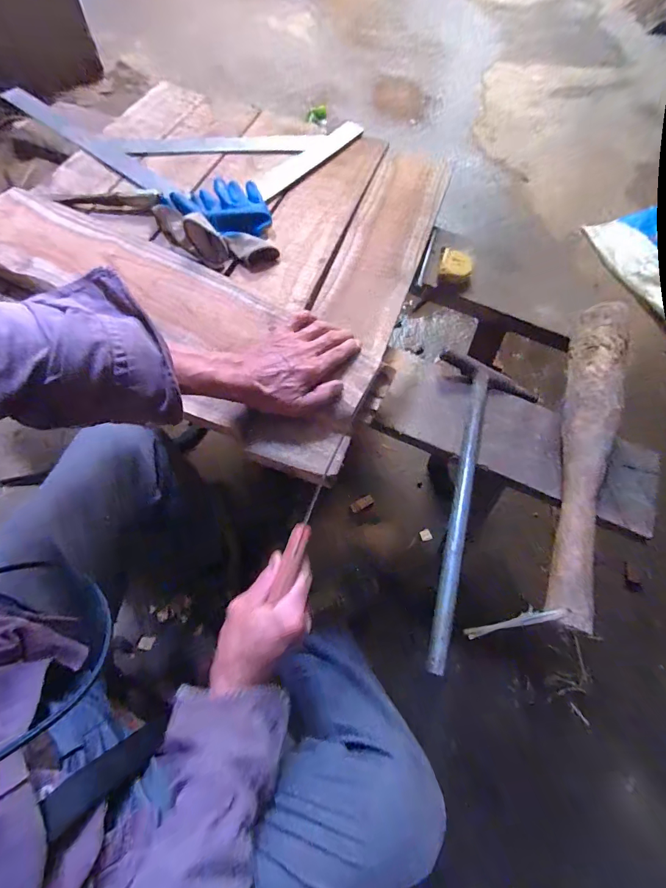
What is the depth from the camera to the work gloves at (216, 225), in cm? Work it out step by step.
Opposite edges: (154, 217), (272, 217)
True size across the view ≈ 18.2 cm
Size in the image = 272 − 154 = 118 px
Focal length ≈ 380 px
Depth = focal length × true size ÷ size in the image = 380 × 18.2 ÷ 118 = 58.6 cm
